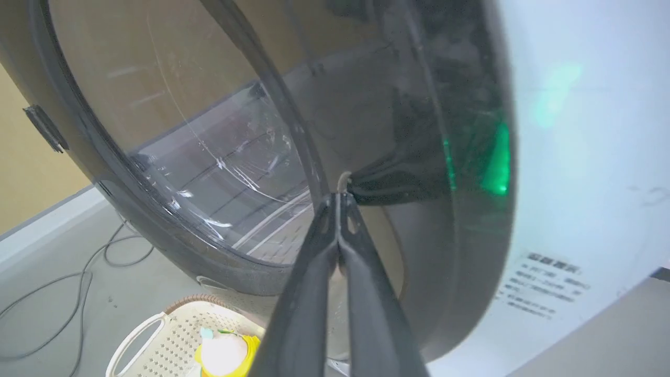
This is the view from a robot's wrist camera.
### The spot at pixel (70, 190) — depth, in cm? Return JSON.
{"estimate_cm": 84.2}

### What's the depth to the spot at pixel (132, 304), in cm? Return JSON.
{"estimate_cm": 62.9}

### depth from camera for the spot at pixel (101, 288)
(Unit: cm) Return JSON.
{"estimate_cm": 66.5}

